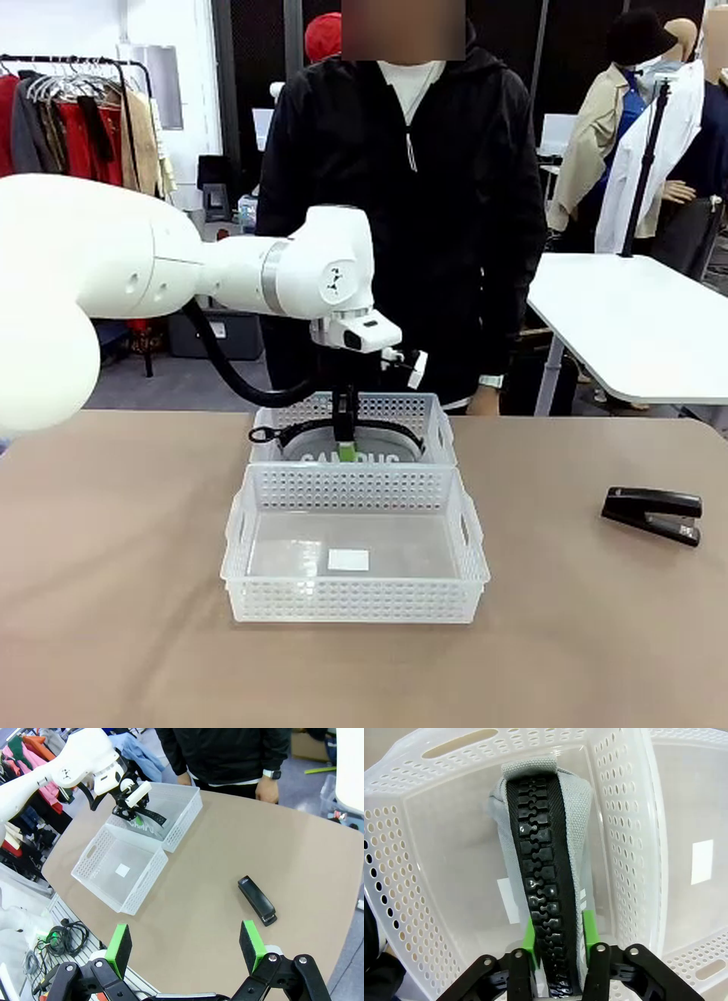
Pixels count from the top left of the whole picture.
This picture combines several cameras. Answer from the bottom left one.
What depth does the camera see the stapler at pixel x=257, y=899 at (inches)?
16.0
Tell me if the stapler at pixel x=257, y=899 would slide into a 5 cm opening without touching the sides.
Yes.
